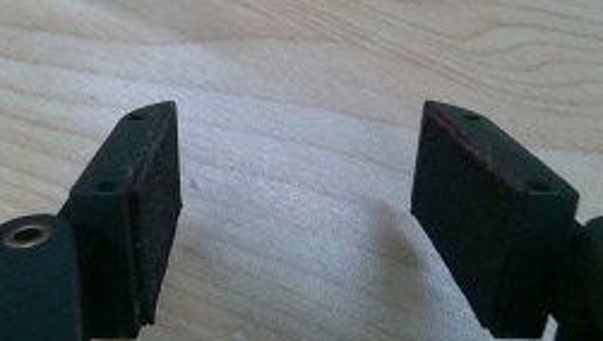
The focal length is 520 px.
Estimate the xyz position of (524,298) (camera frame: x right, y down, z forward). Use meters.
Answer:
(0.030, 0.017, 0.076)

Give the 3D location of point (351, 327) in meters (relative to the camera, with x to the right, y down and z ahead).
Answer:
(0.010, 0.031, 0.108)

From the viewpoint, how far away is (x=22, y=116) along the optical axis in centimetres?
12.2

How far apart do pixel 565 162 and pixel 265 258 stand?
0.075 metres

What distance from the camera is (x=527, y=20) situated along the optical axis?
0.149m

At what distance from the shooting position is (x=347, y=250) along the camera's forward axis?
0.114 meters

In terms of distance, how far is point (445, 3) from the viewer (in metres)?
0.150

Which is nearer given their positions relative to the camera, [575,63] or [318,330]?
[318,330]

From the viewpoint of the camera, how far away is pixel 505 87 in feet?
0.451

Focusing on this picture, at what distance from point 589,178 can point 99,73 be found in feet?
0.401

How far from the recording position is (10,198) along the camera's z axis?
11.3 cm

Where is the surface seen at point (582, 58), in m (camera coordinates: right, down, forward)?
(0.075, -0.030, 0.144)

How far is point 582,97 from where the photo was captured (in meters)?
0.138

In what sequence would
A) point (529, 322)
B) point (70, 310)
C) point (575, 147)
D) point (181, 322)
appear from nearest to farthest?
point (70, 310) → point (529, 322) → point (181, 322) → point (575, 147)

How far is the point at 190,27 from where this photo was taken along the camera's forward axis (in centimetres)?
13.8

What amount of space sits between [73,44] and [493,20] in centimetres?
11.7

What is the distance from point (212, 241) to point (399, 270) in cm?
4.0

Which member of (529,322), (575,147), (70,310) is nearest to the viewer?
(70,310)

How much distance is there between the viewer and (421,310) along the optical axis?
0.362ft

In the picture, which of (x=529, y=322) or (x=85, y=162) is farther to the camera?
(x=85, y=162)

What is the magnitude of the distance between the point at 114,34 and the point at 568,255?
0.117m
